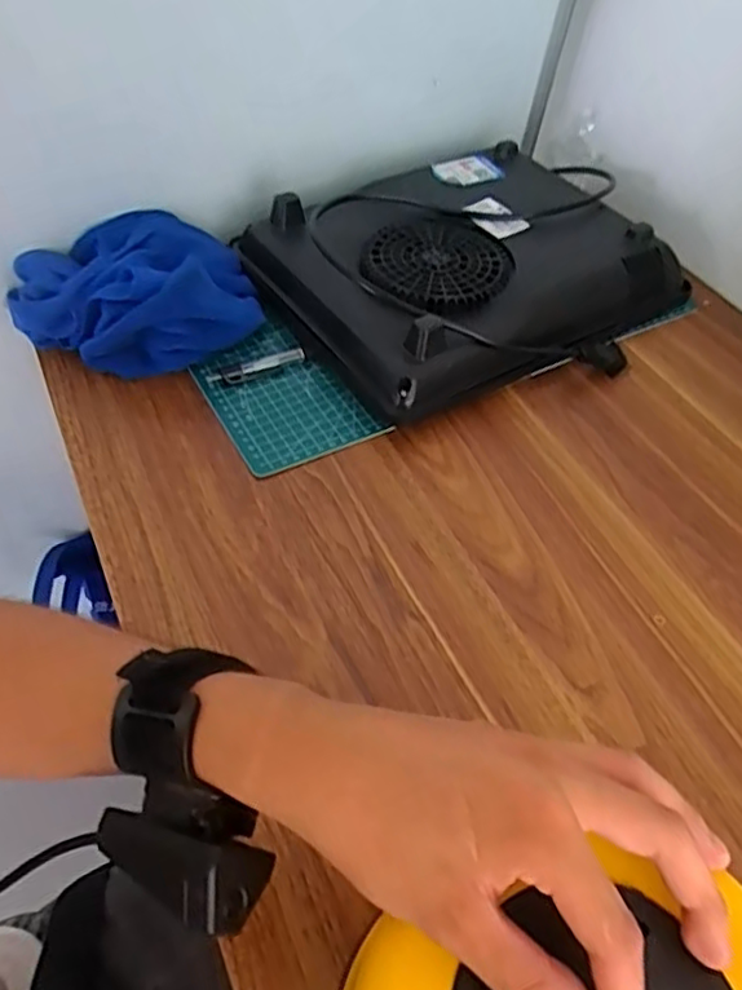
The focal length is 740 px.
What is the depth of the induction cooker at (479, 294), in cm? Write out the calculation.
Endpoints: (293, 330), (667, 243)
Real span ≈ 34.6 cm
Apparent span = √((667 − 293)² + (330 − 243)²) = 384 px
Distance from the camera = focal length × real span / apparent span = 740 × 34.6 / 384 = 66.7 cm
